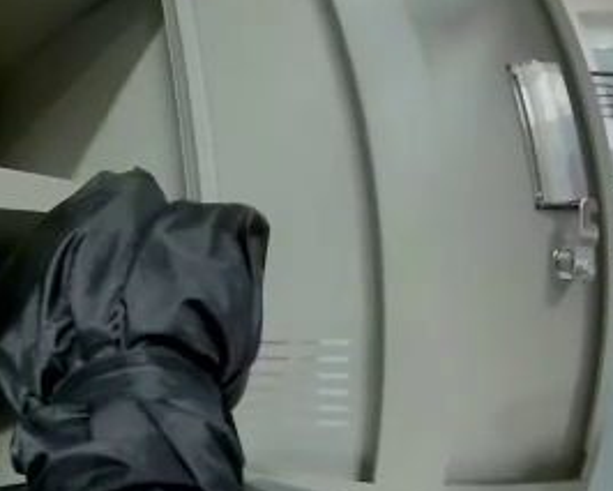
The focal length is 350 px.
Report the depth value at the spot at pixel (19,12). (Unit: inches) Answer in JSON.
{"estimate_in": 9.7}
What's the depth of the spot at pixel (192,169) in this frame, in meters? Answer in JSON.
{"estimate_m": 0.225}
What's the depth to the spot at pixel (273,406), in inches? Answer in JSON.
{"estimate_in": 8.9}
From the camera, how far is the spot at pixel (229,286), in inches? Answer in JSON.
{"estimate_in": 4.1}
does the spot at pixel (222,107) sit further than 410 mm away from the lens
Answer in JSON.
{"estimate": false}
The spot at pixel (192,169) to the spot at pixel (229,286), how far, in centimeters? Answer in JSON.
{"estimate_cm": 14.6}
